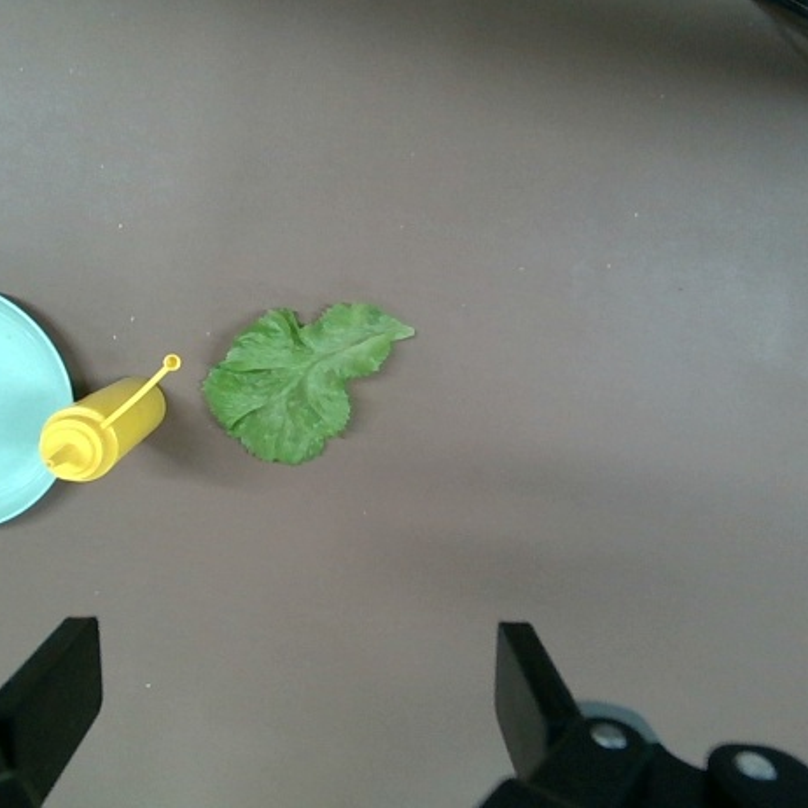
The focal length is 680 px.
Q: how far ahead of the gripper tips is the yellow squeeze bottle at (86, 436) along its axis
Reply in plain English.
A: Around 23.8 cm to go.
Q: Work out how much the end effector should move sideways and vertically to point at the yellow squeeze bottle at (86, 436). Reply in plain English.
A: Shift 14.2 cm to the left and 0.6 cm up.
